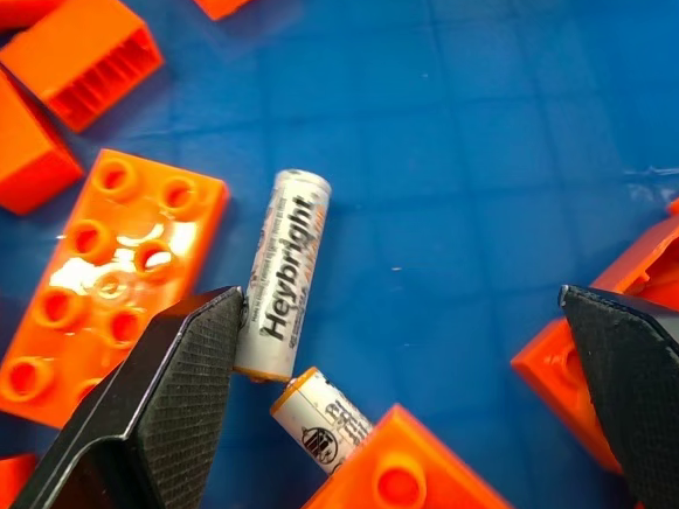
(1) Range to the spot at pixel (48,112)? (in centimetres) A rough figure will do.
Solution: 12
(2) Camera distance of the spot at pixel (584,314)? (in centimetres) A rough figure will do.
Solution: 9
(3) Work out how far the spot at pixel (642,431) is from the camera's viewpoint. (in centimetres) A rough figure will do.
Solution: 7
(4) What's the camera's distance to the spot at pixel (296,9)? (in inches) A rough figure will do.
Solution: 5
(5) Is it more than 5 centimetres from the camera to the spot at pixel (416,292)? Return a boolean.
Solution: true
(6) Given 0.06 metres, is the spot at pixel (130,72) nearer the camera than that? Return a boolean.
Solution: false
